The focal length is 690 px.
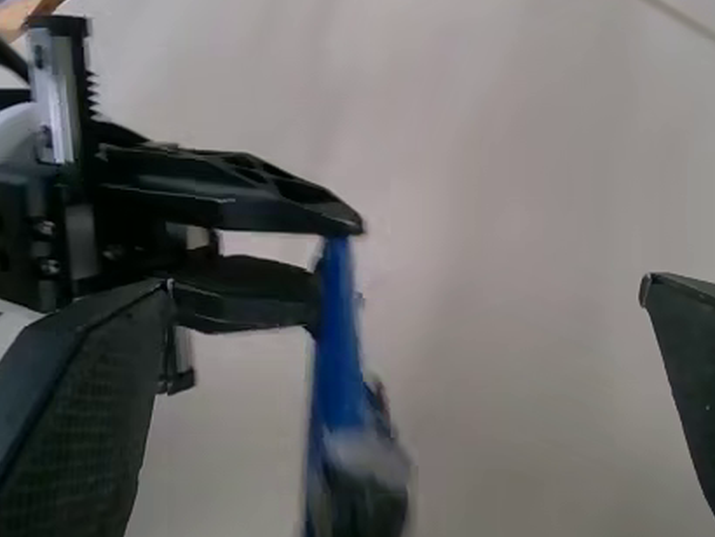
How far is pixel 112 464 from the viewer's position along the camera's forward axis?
78 millimetres

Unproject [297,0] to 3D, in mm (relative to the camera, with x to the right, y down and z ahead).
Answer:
(-37, -166, 417)

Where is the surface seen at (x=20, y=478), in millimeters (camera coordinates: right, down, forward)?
(-29, 18, 60)

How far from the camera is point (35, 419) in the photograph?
0.063 meters

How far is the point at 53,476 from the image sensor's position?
65mm

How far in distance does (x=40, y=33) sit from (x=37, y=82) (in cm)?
1.2

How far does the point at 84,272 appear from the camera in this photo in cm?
18.0

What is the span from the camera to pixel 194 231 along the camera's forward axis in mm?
188

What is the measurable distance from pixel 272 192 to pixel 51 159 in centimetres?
5.9

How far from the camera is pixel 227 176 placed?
16.9 cm

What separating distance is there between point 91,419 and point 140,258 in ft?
0.383

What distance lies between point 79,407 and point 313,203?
10.3 cm

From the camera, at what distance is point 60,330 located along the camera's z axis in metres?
0.077

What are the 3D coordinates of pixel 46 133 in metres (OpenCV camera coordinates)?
(-0.078, -0.034, 0.172)

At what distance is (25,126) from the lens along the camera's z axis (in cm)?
19.6

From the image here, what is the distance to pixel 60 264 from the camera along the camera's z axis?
0.179m
